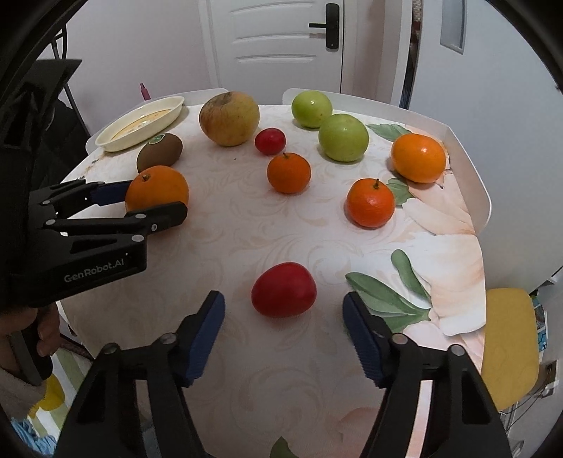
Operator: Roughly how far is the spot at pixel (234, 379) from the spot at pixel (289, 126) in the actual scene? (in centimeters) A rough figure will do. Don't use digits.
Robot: Twenty-eight centimetres.
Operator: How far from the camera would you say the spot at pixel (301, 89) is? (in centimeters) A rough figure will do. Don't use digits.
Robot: Twenty-seven centimetres.
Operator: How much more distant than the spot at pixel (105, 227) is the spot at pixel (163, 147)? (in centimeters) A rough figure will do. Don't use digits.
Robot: Eleven centimetres.
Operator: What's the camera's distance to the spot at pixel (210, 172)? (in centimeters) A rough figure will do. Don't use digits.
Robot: Twenty-one centimetres.
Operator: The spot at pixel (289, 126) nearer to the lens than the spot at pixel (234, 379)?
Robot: No.
